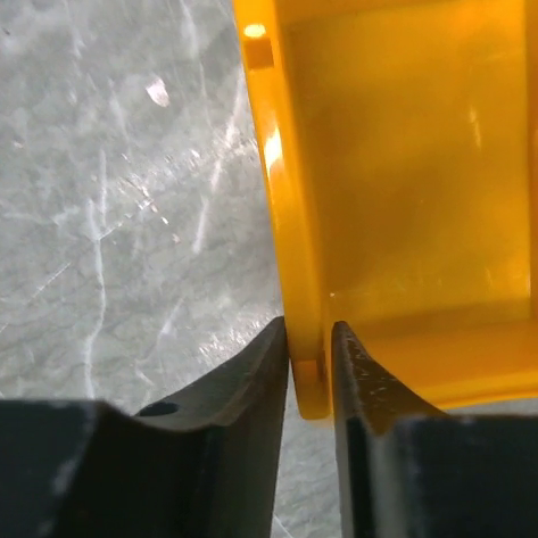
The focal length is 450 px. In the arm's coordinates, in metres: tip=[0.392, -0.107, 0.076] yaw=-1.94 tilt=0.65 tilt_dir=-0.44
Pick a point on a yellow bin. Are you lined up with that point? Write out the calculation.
Yellow bin: at (474, 158)
Going straight down, the gripper lands at: (310, 328)
Offset right in the image ≈ 0.071 m
Offset up in the image ≈ 0.058 m
Image right, in the arm's axes = (cos(yaw), sin(yaw)) = (cos(-1.94), sin(-1.94)) = (-0.361, -0.933)
Image up, in the arm's axes = (-sin(yaw), cos(yaw)) = (0.933, -0.361)
Move = offset right · image right + offset up · image up = 0.071 · (-0.361, -0.933) + 0.058 · (0.933, -0.361) = (0.028, -0.087) m
Goal = tip + move = (0.392, -0.107) + (0.028, -0.087) = (0.420, -0.194) m
Distance to move = √(0.028² + (-0.087)²) = 0.091 m
Lined up (within 0.02 m)? 0.091 ≥ 0.02, so no
